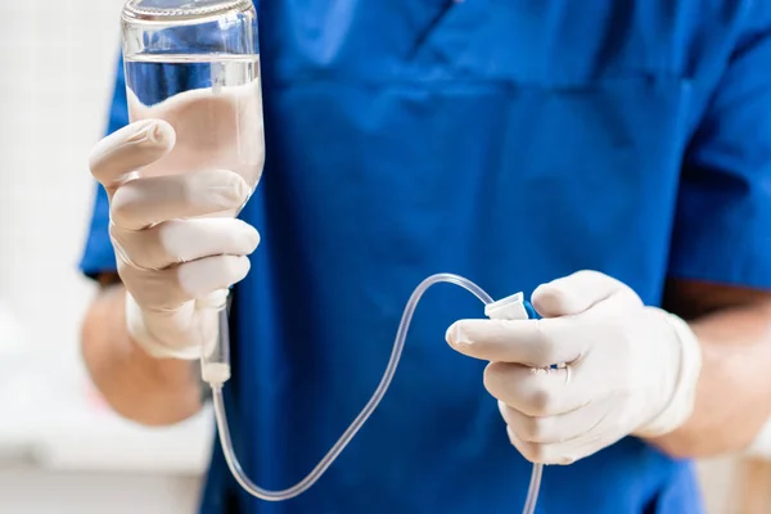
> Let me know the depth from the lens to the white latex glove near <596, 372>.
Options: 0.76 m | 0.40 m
0.76 m
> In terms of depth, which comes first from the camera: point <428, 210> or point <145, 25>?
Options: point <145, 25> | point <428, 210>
point <145, 25>
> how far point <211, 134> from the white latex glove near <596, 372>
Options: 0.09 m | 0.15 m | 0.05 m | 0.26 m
0.26 m
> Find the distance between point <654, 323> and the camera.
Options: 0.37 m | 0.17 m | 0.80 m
0.80 m
